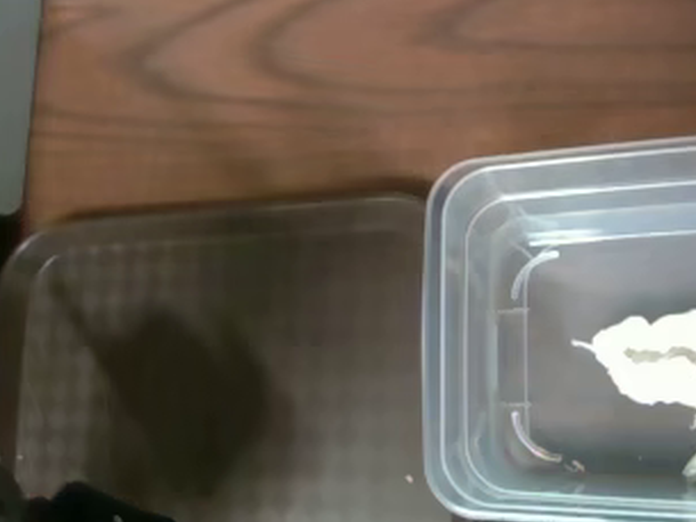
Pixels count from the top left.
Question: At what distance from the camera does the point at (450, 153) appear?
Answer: 395 mm

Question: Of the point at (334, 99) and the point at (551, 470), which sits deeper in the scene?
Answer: The point at (334, 99)

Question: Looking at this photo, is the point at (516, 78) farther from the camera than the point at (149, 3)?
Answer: No

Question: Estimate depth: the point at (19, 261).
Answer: 471 mm

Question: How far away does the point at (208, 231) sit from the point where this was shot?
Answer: 435 mm

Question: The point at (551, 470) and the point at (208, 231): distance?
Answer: 231 mm

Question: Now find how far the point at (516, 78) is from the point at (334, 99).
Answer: 103 mm

